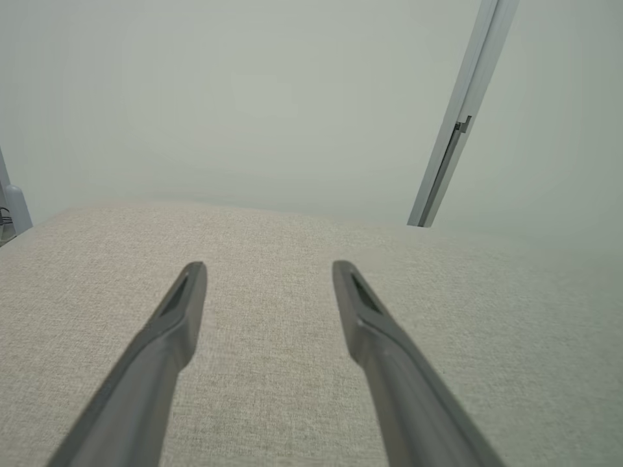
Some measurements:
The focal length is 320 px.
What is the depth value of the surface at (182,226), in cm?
38.0 centimeters

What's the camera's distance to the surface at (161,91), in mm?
623 millimeters

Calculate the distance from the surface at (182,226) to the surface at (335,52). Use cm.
46.4 centimeters

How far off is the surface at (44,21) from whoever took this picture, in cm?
54.3 centimeters

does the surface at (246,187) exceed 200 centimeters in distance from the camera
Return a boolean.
false

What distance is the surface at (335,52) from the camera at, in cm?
61.5 centimeters

